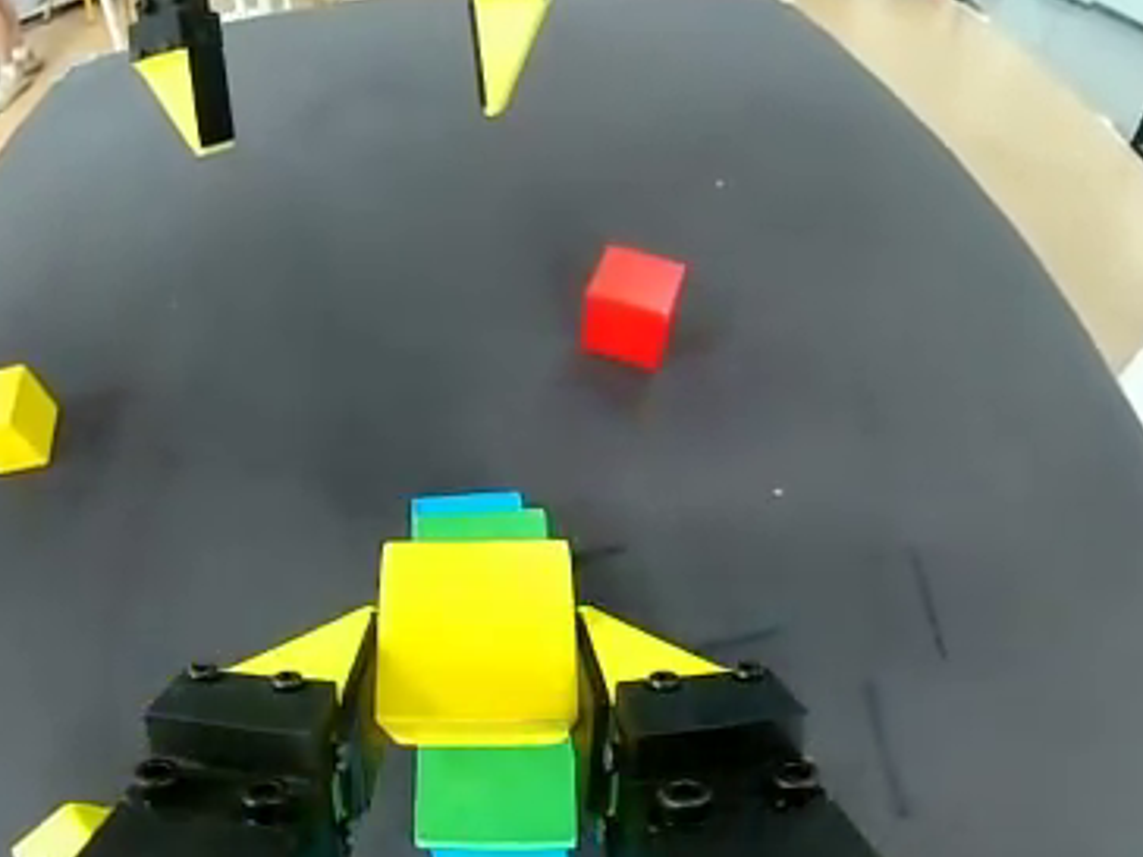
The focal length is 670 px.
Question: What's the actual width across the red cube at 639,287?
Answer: 3.1 cm

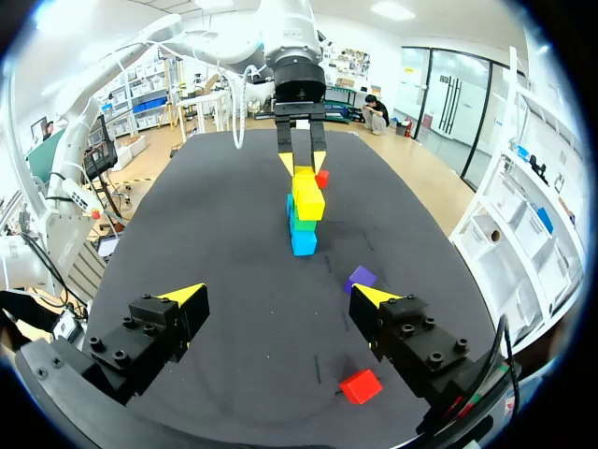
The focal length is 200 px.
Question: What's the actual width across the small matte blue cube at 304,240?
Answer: 3.5 cm

